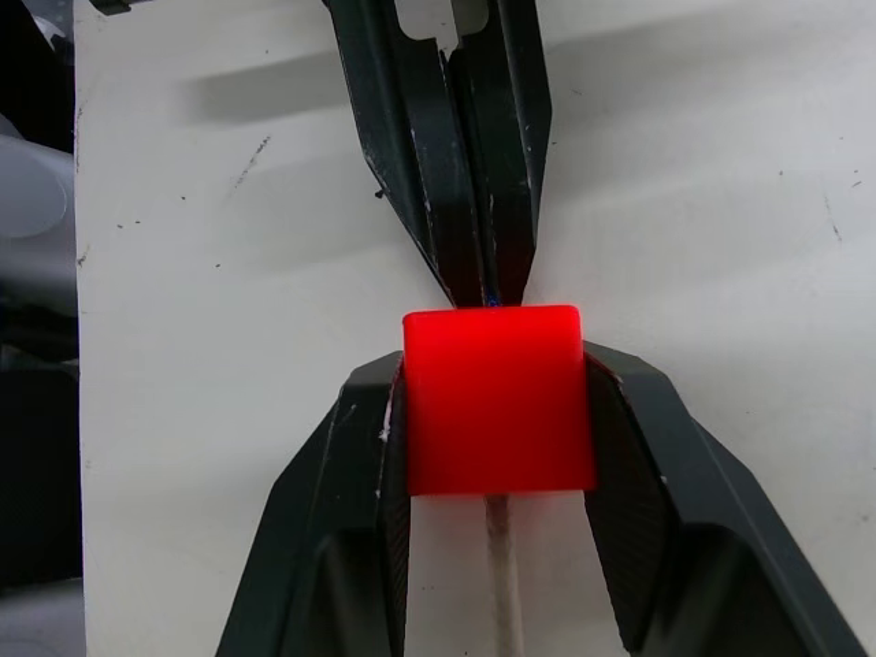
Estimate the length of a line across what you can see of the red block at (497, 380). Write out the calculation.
Physical size ~ 2.9 cm
Edges: (495, 306), (502, 492)
Apparent size = sqrt((502 - 495)**2 + (492 - 306)**2) = 186 px
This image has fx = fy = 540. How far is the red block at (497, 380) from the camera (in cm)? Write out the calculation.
Depth = focal length * physical size / apparent size = 540 * 2.9 / 186 = 8.4 cm
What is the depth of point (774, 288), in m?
0.110
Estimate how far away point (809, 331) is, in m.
0.107
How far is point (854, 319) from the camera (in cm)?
10.8
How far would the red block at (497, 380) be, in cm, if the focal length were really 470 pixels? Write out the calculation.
Depth = focal length * physical size / apparent size = 470 * 2.9 / 186 = 7.3 cm
